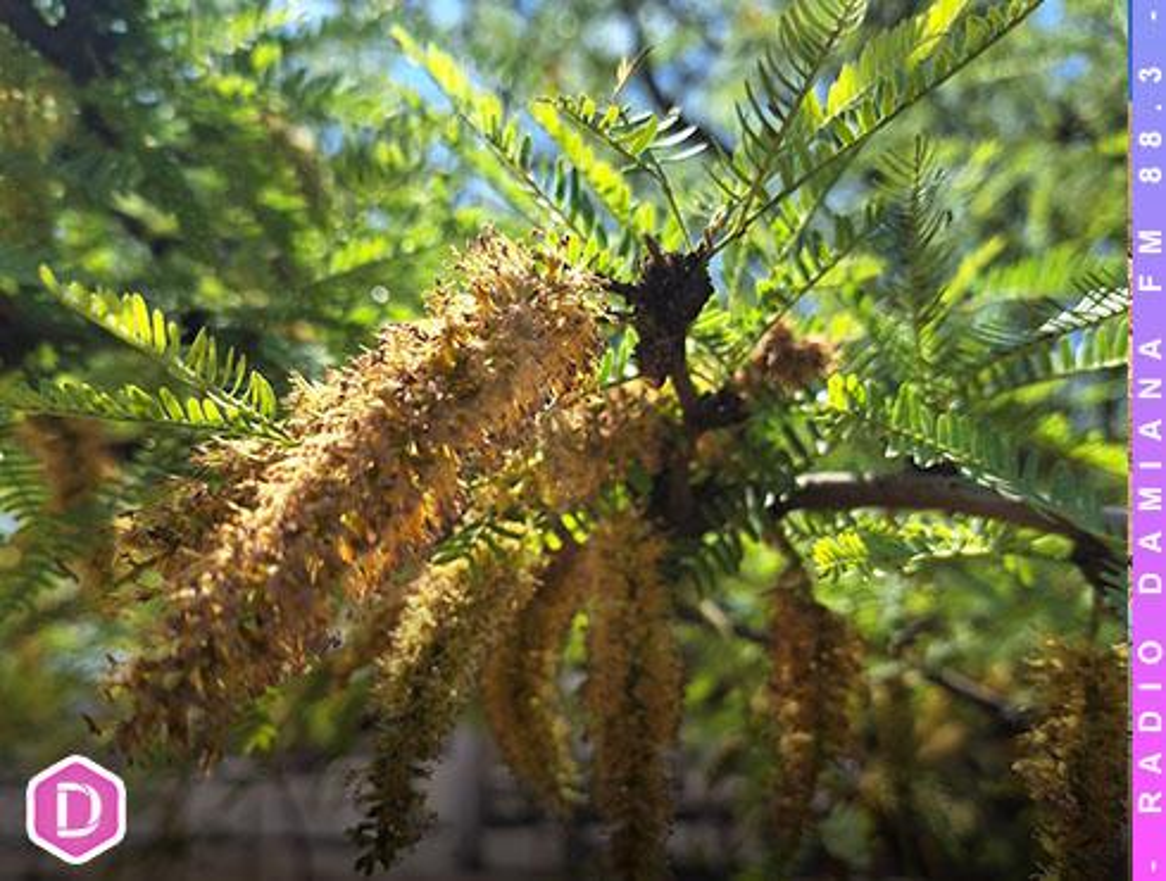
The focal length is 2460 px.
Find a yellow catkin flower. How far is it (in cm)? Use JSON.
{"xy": [358, 486], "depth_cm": 27.3}
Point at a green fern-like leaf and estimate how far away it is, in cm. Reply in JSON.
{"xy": [964, 448], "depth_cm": 34.0}
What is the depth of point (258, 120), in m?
0.453
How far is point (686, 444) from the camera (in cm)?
36.7
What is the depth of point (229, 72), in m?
0.445
